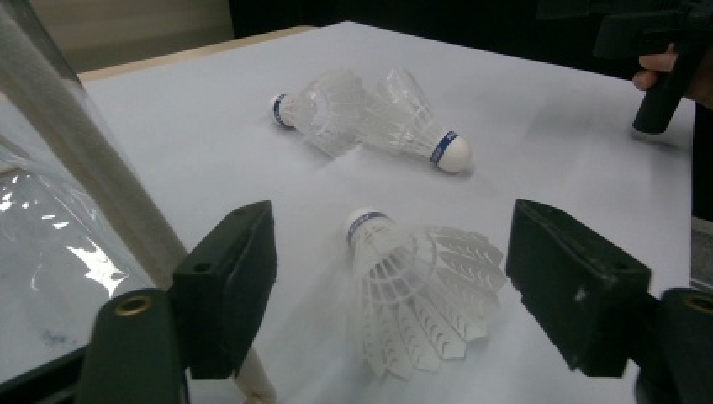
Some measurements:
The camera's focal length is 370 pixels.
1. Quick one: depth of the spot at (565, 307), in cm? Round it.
8 cm
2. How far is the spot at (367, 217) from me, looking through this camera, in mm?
187 mm
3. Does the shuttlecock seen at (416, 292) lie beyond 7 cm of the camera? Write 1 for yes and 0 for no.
1
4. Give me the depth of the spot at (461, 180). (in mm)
259 mm
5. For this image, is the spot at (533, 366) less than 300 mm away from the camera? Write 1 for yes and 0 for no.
1
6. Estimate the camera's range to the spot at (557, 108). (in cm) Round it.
37 cm
